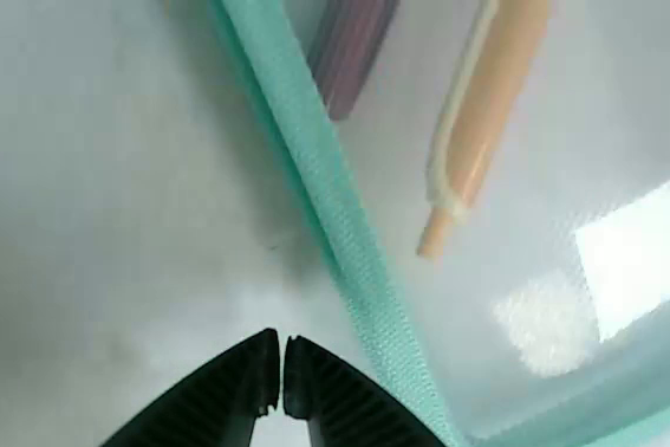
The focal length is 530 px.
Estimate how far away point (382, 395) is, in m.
0.112
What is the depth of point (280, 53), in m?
0.126
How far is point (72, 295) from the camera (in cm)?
15.3
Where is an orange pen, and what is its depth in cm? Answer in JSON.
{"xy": [490, 96], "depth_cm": 15.3}
